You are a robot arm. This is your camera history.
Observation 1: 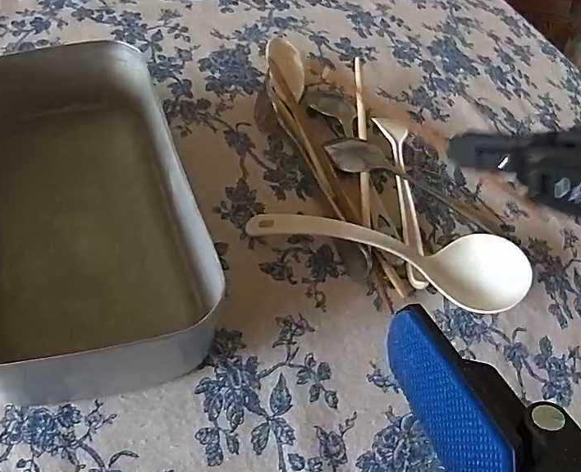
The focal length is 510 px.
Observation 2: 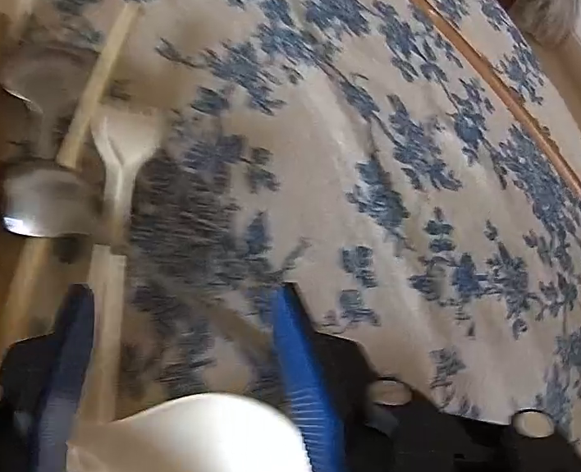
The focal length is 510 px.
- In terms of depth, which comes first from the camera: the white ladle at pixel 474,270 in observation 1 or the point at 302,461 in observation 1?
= point at 302,461 in observation 1
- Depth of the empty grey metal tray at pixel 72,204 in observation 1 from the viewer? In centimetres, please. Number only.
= 27.8
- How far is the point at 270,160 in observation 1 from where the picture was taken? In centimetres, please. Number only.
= 33.1
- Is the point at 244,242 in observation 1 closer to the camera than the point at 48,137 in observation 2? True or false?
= false
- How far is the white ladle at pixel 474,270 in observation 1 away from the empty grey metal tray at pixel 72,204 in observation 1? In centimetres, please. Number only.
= 24.5
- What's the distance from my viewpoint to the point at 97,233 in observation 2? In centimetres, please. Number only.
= 16.5
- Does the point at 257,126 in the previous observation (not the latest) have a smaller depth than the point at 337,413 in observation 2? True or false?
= false
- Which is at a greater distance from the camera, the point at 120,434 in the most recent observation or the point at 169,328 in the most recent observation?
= point at 169,328 in the most recent observation
